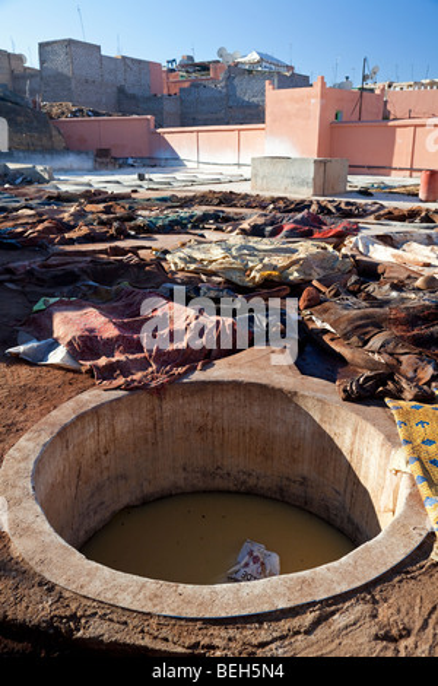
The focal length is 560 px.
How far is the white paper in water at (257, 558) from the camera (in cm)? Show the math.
Edge pixels: (227, 572), (280, 571)
Real size ≈ 35.6 cm
Apparent size = √((280 − 227)² + (572 − 571)²) = 53 px
Depth = focal length × real size / apparent size = 560 × 35.6 / 53 = 376.2 cm
